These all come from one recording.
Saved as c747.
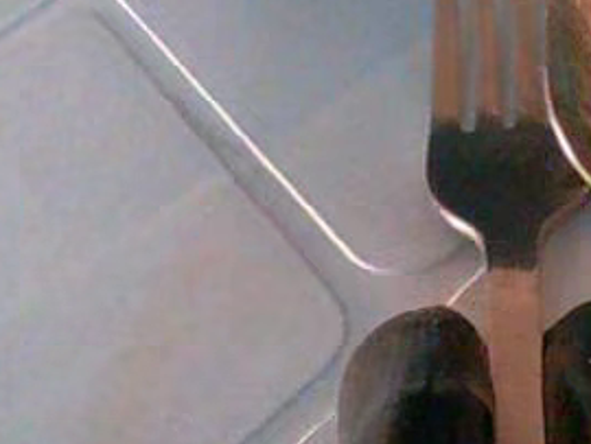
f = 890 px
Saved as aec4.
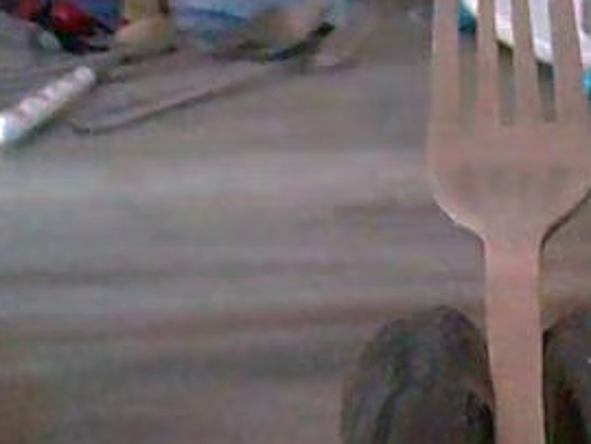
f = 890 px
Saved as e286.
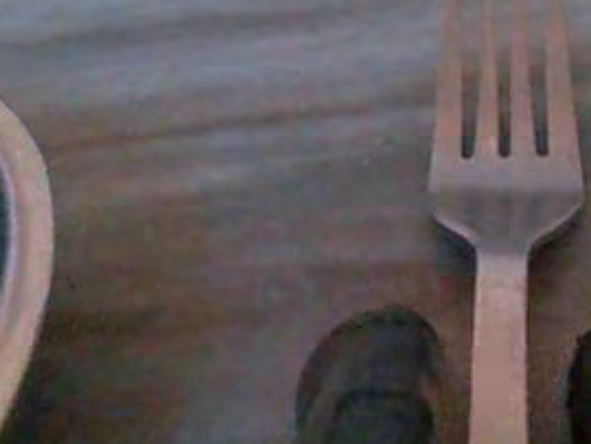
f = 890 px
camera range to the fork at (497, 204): 0.128 meters
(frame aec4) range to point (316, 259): 0.303 meters
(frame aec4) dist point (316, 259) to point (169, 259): 0.049 meters
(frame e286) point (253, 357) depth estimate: 0.120 meters
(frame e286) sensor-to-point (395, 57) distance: 0.165 meters
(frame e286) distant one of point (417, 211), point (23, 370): point (417, 211)
